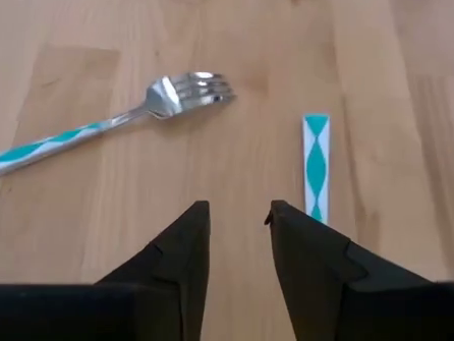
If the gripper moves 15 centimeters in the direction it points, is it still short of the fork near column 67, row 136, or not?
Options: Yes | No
No
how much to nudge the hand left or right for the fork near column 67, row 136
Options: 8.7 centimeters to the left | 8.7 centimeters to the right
8.7 centimeters to the left
